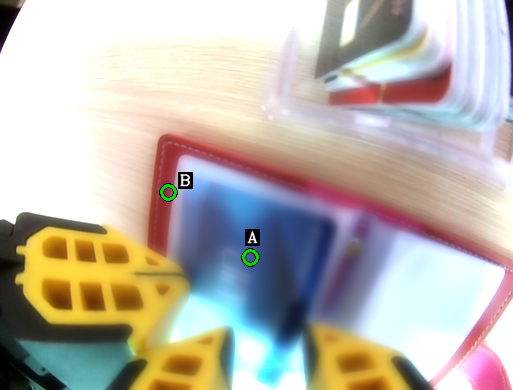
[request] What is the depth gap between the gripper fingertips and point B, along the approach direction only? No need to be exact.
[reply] 4 cm
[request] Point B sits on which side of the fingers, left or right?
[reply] Left
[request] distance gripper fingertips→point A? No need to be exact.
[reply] 3 cm
